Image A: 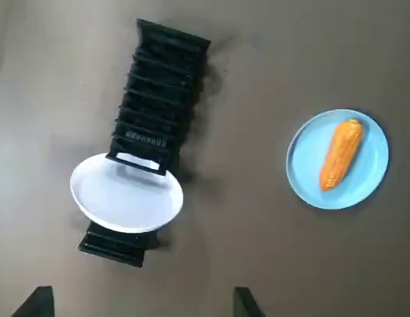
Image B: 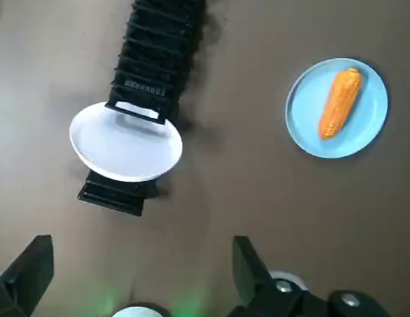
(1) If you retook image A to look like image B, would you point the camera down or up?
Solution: down
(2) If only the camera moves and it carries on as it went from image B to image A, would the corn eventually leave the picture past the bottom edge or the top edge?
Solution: the bottom edge
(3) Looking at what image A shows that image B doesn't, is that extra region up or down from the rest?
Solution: up
